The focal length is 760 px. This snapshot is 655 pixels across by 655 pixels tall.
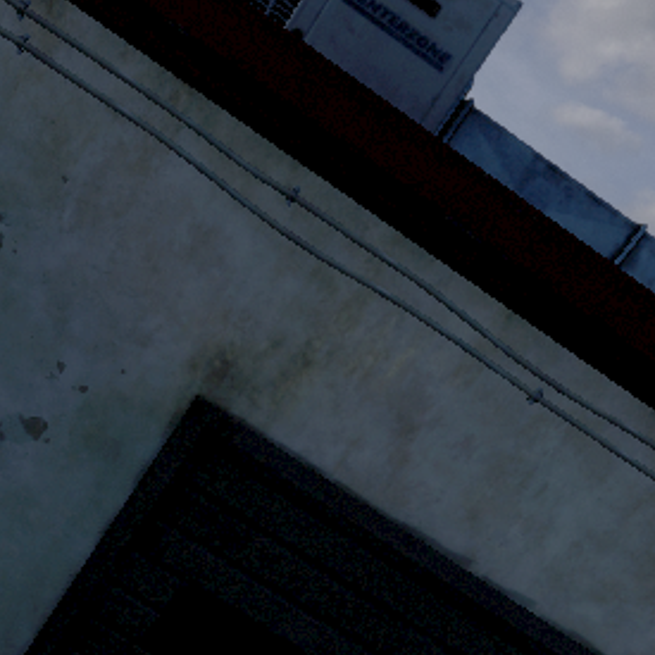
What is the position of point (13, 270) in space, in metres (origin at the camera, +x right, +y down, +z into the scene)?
(-1.05, -0.20, 2.46)

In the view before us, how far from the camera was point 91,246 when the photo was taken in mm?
2500

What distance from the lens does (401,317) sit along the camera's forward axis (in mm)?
2684

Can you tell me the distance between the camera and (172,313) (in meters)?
2.56

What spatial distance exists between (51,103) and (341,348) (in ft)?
4.01

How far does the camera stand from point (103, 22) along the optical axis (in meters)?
2.42

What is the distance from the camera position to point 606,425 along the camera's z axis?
283 centimetres

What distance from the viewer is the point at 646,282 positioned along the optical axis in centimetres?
413

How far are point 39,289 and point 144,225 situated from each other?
41 cm

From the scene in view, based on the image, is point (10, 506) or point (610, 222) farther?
point (610, 222)

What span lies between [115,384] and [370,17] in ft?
6.27

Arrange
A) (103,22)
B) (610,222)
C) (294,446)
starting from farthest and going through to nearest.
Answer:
(610,222), (294,446), (103,22)

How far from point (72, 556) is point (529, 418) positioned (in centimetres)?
167

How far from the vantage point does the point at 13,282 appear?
8.09 feet

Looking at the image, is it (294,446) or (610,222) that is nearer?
(294,446)

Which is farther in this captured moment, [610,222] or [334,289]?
[610,222]

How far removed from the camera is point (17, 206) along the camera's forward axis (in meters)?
2.45

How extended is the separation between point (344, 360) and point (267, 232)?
494mm

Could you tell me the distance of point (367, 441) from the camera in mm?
2701

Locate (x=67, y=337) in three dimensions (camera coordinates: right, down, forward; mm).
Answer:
(-881, 27, 2508)

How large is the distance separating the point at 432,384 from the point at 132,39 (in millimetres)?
1446

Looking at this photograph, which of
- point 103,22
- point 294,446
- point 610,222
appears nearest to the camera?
point 103,22

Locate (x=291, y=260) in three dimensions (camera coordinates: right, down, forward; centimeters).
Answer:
(-14, -20, 261)
